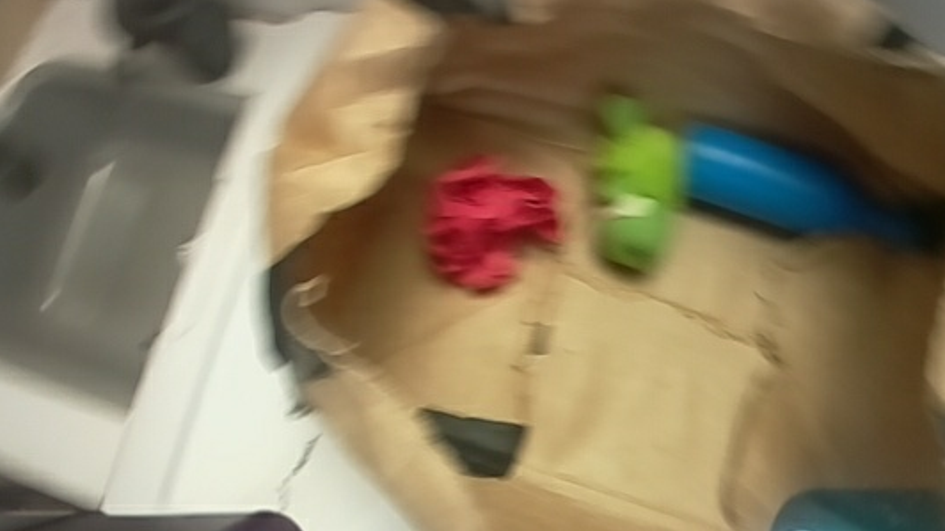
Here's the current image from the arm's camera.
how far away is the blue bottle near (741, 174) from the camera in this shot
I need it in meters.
0.259 m
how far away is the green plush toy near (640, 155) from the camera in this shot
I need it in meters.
0.246 m
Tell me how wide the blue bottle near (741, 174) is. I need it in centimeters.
3.3 cm
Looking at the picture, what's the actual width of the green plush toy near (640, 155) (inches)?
1.5 in
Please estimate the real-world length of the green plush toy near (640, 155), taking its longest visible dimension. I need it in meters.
0.076 m
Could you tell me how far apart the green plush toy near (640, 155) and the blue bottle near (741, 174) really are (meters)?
0.050 m
